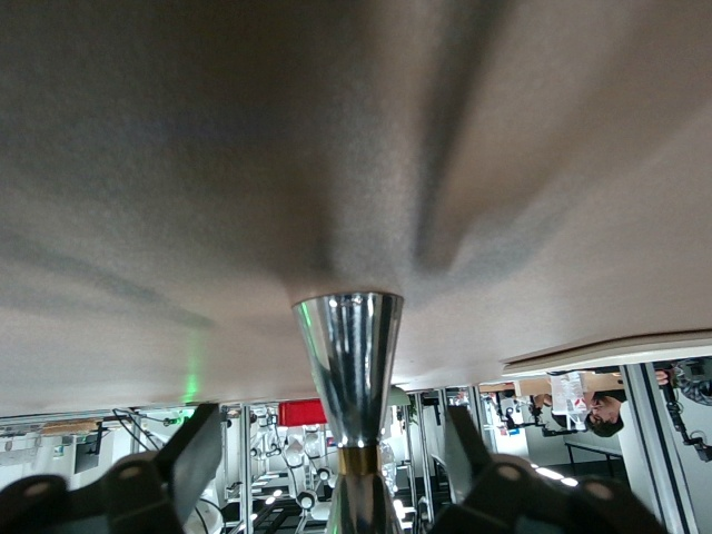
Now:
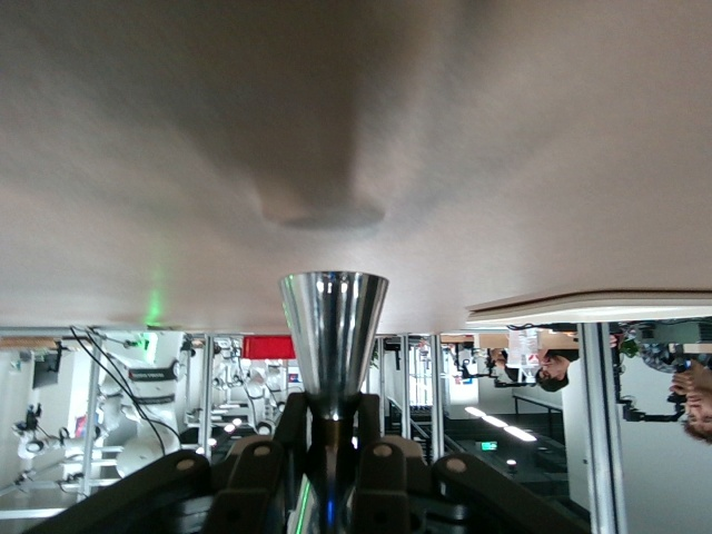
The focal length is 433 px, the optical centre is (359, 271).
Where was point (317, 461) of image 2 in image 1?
moved
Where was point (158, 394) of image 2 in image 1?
hidden
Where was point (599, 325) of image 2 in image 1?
[642, 365]
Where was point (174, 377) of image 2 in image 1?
hidden
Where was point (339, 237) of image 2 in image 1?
hidden
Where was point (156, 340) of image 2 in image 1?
hidden
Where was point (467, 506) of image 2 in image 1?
on the gripper
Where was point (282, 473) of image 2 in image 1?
on the gripper
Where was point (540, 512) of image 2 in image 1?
on the gripper
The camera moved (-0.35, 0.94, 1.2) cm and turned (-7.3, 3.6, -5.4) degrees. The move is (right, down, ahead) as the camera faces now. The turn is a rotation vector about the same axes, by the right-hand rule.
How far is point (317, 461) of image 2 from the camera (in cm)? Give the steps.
Same point in image 1: it moved, so can't triangulate
Estimated depth ≈ 13.9 cm
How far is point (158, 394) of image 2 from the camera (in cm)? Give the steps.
Same point in image 1: hidden, so can't triangulate
Estimated depth ≈ 118.0 cm
